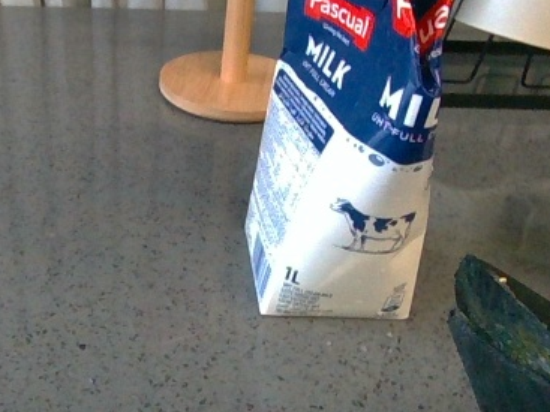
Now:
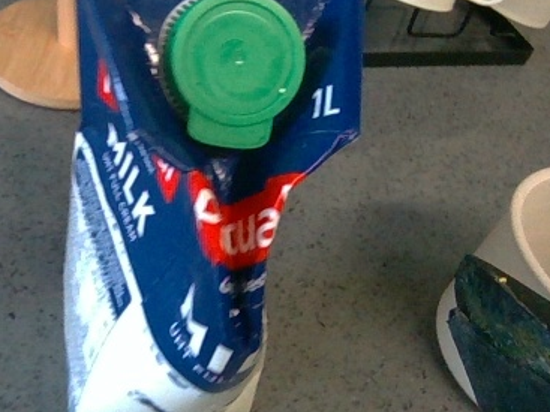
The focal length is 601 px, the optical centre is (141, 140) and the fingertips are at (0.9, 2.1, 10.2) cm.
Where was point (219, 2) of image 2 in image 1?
out of view
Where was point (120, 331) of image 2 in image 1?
[324, 158]
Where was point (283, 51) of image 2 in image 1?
out of view
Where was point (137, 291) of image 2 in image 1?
[338, 123]
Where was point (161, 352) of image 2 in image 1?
[362, 143]
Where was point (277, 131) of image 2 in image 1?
out of view
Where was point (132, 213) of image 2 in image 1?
[331, 80]
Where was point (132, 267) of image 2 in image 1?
[333, 113]
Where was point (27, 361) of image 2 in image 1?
[219, 266]
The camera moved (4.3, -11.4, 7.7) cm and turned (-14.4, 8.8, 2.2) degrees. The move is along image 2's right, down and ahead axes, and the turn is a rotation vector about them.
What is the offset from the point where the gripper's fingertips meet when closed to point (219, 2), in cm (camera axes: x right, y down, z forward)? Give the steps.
Match in image 1: out of view, so can't triangulate
Depth by eye ≈ 12.5 cm
Right of the camera = (x − centre x) × depth ÷ focal length = (219 − 141) × 12.5 ÷ 601 = 1.6 cm
Down from the camera = (y − centre y) × depth ÷ focal length = (2 − 140) × 12.5 ÷ 601 = -2.9 cm
Offset = (right, down, depth) − fingertips = (1.6, -2.9, 12.5) − (0.9, 2.1, 10.2) = (0.7, -5.0, 2.3) cm
Between the fingers? no
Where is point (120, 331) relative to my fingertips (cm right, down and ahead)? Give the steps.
Match in image 1: (324, 158)
Lens distortion: small
With the camera's turn undone = (324, 158) rotated by (14.4, -8.8, -2.2) degrees = (227, 1)
Shift in y = 1 − 331 = -330 px
Pixels from centre = 1 − 140 = -139 px
Depth = (focal length × move down − pixels from centre × move ahead) ÷ shift = (601 × (-11.4) − (-139) × 7.7) ÷ (-330) = (-6851.4 − (-1070.3)) ÷ (-330) = -5781.1 ÷ (-330) = 17.5 cm
Right of the camera = (x − centre x) × depth ÷ focal length = (120 − 141) × 17.5 ÷ 601 = -0.6 cm
Down from the camera = (y − centre y) × depth ÷ focal length = (331 − 140) × 17.5 ÷ 601 = 5.6 cm
Offset = (right, down, depth) − fingertips = (-0.6, 5.6, 17.5) − (0.9, 2.1, 10.2) = (-1.5, 3.5, 7.3) cm
Between the fingers? no
